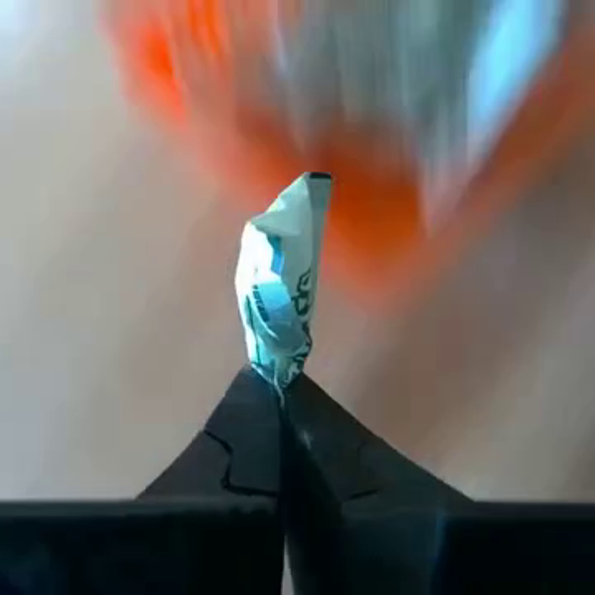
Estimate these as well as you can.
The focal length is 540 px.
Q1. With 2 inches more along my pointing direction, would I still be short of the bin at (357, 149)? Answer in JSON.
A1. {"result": true}

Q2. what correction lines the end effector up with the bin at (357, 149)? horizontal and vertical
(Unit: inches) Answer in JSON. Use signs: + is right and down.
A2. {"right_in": 1.4, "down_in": -1.6}

